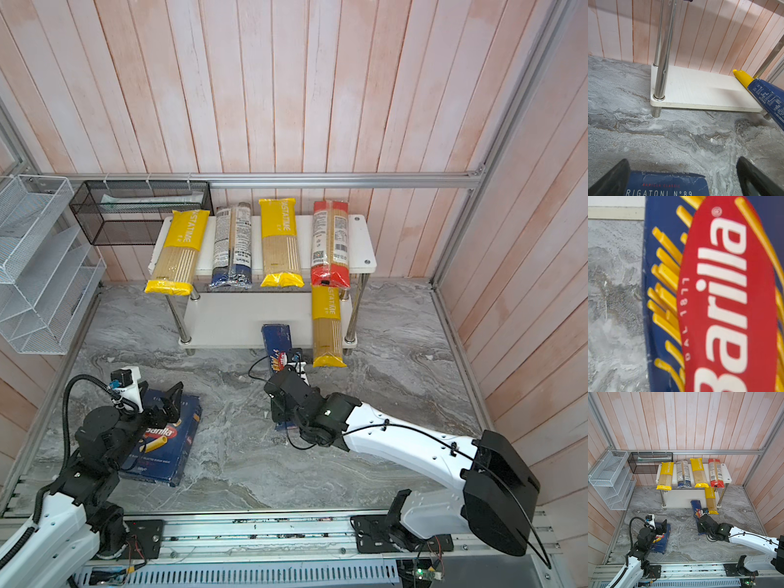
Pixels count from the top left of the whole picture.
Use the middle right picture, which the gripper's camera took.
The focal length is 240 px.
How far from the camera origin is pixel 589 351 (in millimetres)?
277

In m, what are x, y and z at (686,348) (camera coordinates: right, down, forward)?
(0.000, 0.016, 0.072)

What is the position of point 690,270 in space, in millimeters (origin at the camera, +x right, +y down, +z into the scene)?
(2, -7, 82)

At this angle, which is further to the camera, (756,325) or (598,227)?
(598,227)

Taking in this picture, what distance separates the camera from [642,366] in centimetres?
25.1

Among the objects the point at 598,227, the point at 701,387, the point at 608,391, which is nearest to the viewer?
the point at 701,387

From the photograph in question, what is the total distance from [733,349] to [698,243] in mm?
36

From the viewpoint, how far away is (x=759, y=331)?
0.069 metres

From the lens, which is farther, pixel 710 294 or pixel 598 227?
pixel 598 227

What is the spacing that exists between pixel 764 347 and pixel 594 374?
0.789ft

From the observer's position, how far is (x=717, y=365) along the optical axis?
0.066m

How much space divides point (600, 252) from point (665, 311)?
0.276 meters

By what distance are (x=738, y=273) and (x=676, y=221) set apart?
30mm

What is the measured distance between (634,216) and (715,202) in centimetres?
18.9

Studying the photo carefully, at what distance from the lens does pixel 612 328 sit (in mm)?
280

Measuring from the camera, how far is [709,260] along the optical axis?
8.1 centimetres

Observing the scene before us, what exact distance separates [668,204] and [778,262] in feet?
0.147

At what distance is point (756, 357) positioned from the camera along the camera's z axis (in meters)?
0.065

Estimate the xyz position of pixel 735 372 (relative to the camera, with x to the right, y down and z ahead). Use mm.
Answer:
(14, 21, 64)

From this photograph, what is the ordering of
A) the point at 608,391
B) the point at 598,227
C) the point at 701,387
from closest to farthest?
the point at 701,387 < the point at 608,391 < the point at 598,227

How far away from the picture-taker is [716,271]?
0.079 m

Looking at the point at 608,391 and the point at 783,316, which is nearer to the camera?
the point at 783,316

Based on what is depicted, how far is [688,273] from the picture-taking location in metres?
0.081
